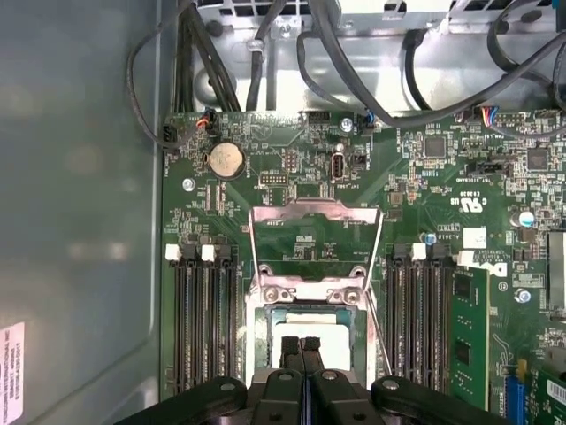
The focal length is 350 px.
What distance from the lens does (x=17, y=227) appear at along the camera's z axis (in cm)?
10.7

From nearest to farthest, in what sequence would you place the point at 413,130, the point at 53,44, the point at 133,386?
the point at 53,44, the point at 133,386, the point at 413,130

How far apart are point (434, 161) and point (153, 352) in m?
0.199

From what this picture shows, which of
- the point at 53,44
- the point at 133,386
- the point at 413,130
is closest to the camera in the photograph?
the point at 53,44

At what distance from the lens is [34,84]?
0.114 metres

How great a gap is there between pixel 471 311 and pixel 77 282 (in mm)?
183

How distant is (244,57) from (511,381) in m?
0.253

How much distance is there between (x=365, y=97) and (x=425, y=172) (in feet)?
0.211

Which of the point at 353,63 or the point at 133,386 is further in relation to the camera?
the point at 353,63

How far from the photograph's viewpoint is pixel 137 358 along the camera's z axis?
18.8 cm

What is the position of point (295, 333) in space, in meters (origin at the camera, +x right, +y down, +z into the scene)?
(0.008, 0.066, 0.197)

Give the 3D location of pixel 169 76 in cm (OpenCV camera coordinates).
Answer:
(-7.1, -8.9, 22.3)

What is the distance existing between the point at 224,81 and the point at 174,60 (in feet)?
0.123

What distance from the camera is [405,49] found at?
0.217 m

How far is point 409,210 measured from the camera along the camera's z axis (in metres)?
0.204

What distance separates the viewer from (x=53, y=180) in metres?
0.123

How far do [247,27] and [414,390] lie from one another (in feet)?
0.740

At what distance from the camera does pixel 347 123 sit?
207 millimetres

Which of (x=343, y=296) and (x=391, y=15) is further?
(x=343, y=296)

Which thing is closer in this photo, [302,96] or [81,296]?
[81,296]

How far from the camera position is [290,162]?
0.687 ft

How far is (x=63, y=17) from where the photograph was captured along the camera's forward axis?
129 millimetres

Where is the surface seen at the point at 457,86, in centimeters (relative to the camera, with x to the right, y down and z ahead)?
(11.1, -8.1, 21.8)
